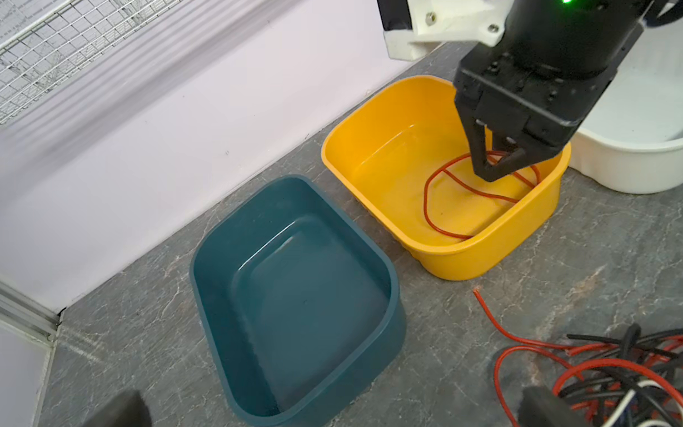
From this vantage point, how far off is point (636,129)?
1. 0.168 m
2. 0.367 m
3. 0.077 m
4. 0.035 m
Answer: 2
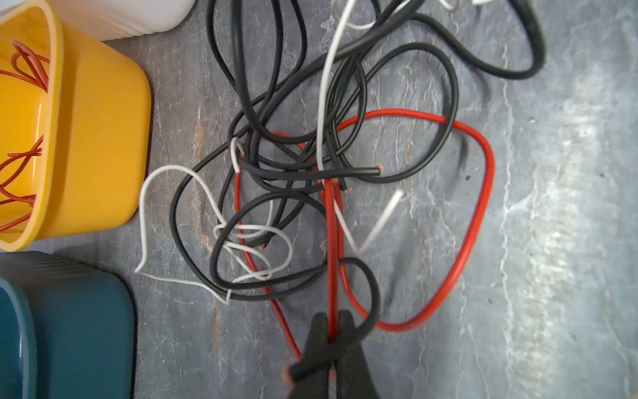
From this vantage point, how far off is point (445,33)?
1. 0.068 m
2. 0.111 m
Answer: 2
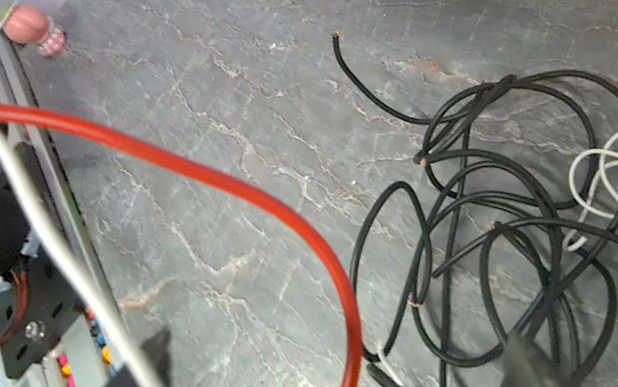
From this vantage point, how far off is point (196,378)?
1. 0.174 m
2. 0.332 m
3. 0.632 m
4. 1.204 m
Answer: 2
